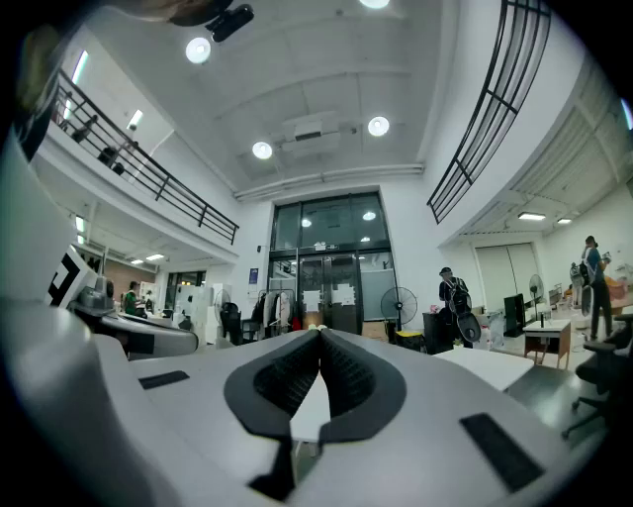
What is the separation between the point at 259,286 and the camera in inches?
184.83

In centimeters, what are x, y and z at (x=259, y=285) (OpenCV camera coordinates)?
(-200.1, 96.1, 470.8)

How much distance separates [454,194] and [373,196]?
2908 mm

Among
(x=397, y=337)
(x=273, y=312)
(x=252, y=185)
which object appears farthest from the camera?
(x=252, y=185)

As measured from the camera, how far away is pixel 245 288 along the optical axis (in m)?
4.780

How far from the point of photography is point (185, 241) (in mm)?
3219

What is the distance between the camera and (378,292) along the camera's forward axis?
4.276 meters

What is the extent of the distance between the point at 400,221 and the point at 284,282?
14.118ft

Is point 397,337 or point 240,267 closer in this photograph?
point 397,337

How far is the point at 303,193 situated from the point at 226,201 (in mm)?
3098

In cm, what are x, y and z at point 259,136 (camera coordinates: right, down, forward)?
(-213.4, -424.1, 424.0)

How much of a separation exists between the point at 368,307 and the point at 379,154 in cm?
557.6

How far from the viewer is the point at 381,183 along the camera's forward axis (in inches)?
196.68

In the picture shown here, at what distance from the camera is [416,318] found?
11.390 ft

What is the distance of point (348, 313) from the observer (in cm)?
424.8

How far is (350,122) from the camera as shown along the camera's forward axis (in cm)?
389.1

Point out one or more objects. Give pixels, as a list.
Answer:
- fan [399,300]
